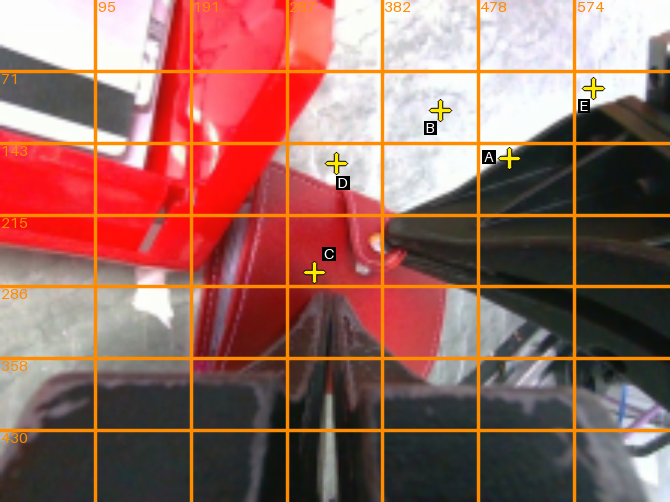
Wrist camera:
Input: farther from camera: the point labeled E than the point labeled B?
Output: yes
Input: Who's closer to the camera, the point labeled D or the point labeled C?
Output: the point labeled C
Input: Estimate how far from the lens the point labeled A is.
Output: 13.8 cm
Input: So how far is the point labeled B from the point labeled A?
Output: 10.1 cm
